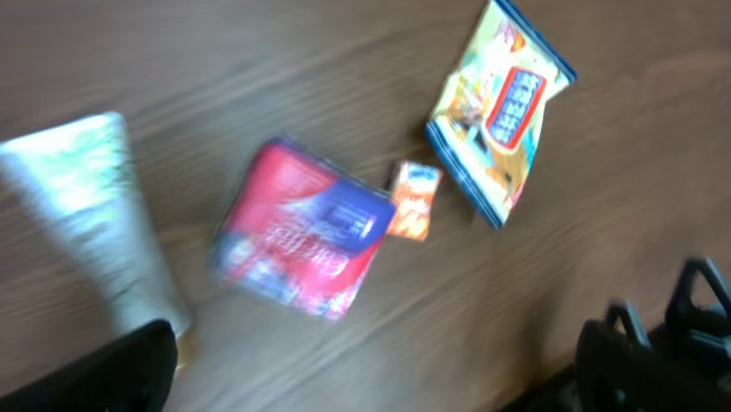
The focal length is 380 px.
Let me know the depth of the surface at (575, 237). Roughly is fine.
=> 52 centimeters
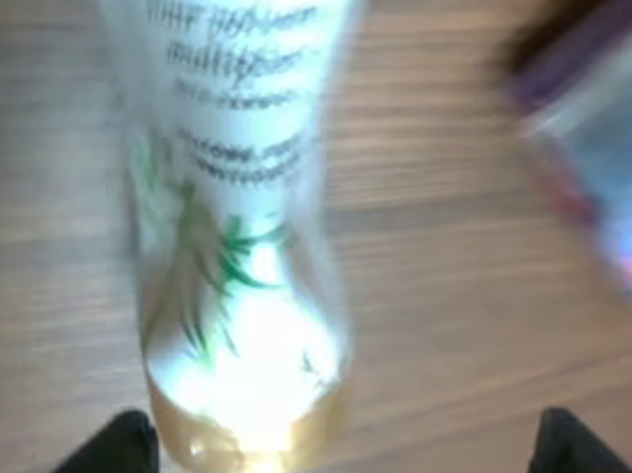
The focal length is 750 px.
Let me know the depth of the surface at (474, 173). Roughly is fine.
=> 20 centimeters
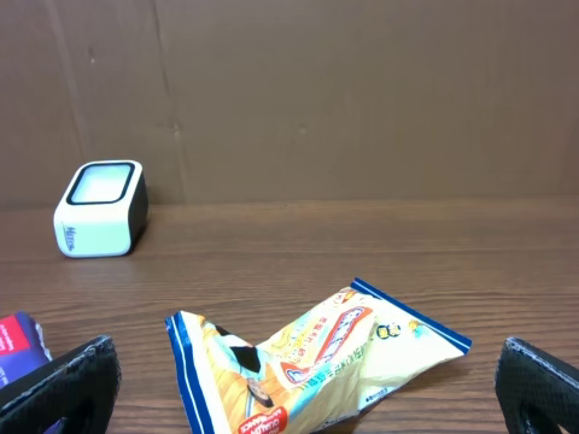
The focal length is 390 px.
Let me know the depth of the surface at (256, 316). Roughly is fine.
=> 39 centimeters
